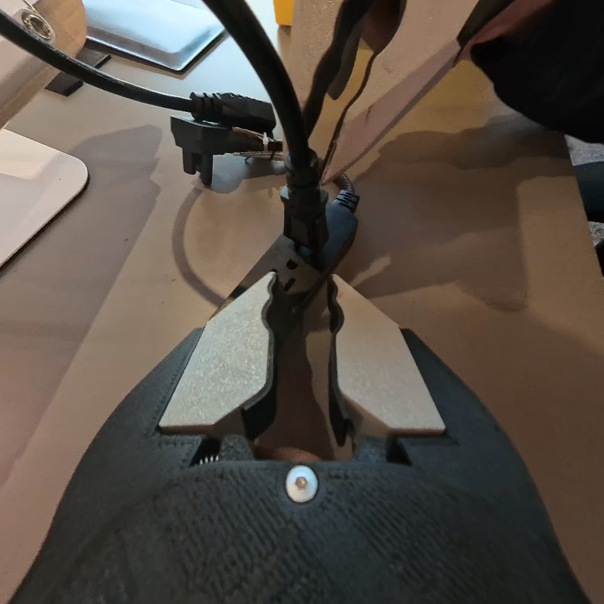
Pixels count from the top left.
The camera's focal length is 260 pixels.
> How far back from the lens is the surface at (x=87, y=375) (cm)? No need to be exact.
Close to 16 cm.
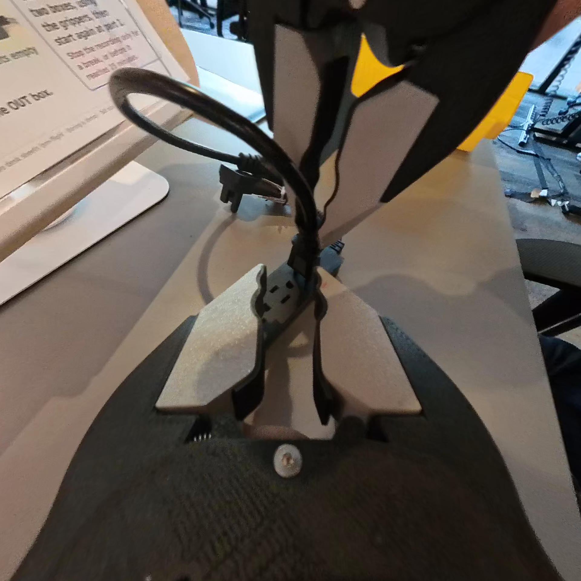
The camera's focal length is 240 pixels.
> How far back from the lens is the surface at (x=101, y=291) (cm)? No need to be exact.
Close to 21 cm.
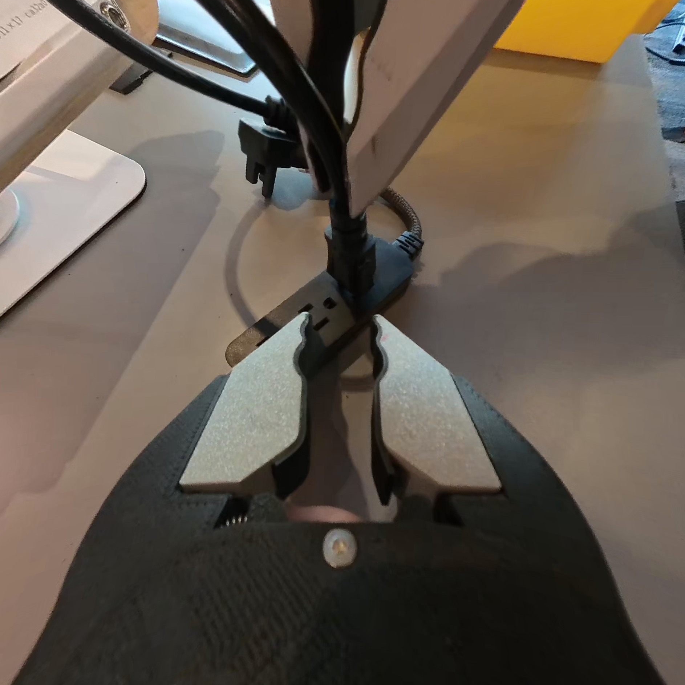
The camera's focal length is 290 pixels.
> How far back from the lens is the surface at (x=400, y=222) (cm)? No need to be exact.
Close to 22 cm.
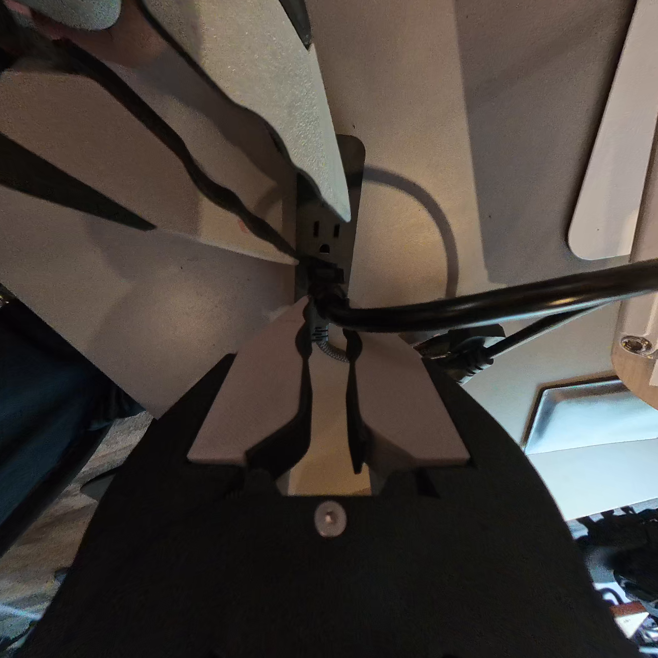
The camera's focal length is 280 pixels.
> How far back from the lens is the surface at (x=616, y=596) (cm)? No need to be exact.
Close to 144 cm.
